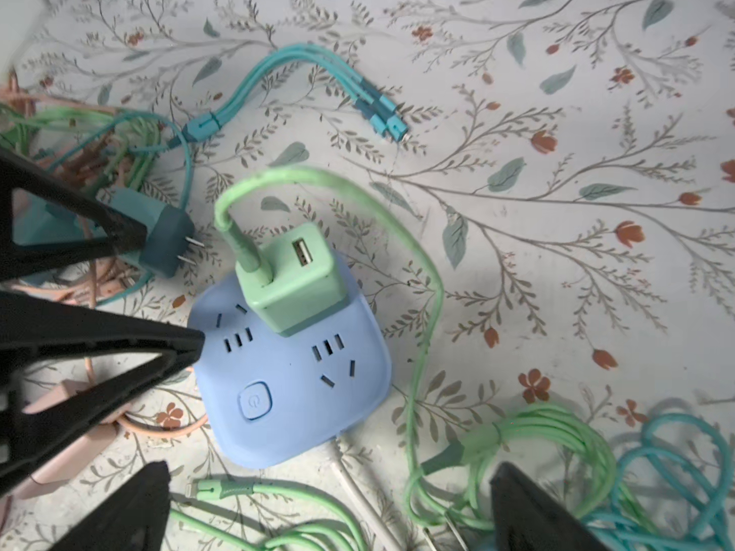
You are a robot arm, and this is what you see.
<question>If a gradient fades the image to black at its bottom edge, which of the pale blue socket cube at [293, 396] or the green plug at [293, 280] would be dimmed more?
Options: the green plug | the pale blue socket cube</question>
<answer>the pale blue socket cube</answer>
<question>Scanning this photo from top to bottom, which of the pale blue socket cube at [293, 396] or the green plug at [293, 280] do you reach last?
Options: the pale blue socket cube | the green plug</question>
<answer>the pale blue socket cube</answer>
